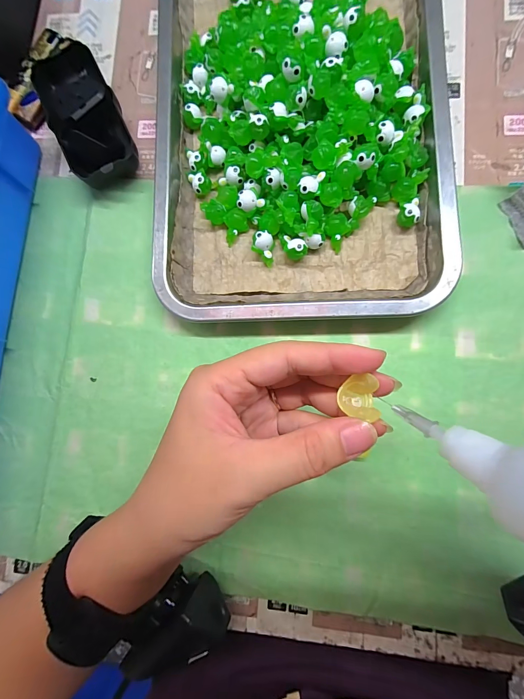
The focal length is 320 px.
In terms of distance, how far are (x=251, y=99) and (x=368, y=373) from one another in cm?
20.7

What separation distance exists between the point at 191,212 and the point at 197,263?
4.3 cm

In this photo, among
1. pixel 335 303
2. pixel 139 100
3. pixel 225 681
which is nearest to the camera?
pixel 335 303

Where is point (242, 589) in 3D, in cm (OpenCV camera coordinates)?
(-1.3, 16.6, 22.1)

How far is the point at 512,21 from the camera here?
24.6 centimetres

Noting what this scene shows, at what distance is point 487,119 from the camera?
241mm

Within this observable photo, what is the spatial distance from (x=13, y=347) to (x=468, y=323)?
1.138ft

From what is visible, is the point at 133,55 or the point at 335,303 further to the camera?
the point at 133,55

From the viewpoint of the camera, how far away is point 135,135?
26.3 centimetres

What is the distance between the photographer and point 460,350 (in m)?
0.23

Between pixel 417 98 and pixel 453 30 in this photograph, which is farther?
pixel 453 30

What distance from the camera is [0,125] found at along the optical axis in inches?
8.59

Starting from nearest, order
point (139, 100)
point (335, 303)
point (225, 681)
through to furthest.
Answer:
point (335, 303) < point (225, 681) < point (139, 100)

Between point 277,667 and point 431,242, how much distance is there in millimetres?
324

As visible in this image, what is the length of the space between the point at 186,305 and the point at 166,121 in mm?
142

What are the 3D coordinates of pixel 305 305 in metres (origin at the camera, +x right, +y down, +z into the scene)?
(0.029, -0.030, 0.216)

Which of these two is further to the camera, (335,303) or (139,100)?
(139,100)

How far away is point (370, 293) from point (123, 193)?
21.1cm

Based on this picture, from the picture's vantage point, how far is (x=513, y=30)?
245 millimetres

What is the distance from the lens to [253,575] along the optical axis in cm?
22.1

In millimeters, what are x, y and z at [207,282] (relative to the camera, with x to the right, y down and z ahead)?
(-41, -51, 244)

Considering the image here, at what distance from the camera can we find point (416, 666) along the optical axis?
22.5 centimetres

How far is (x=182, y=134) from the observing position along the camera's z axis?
0.25 meters
